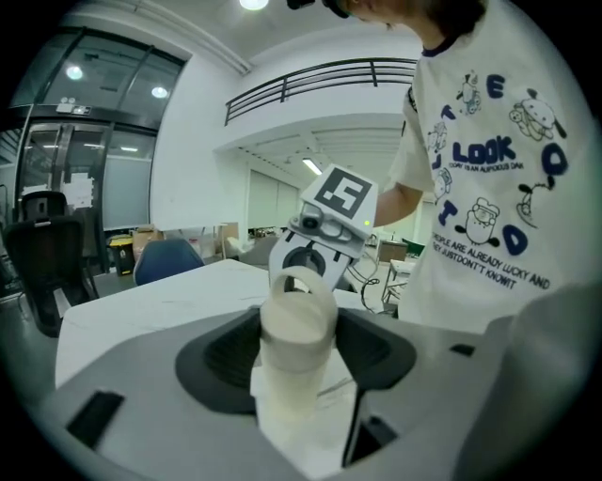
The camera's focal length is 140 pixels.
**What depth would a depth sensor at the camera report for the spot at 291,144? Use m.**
It's about 2.88 m away.

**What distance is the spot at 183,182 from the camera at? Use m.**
2.17 m, roughly.

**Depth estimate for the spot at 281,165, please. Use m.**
4.44 m from the camera.

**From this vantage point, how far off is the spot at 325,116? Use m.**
Close to 1.52 m.

